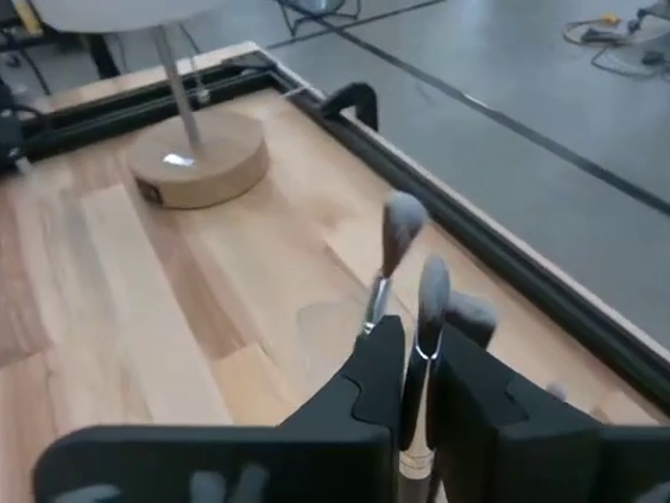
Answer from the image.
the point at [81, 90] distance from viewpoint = 648 mm
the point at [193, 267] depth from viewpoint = 397 mm
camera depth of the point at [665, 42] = 2557 mm
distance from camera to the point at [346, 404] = 64 mm
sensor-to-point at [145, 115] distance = 573 mm
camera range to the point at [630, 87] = 2296 mm
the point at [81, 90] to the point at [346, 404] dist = 722 mm
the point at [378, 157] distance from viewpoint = 470 mm
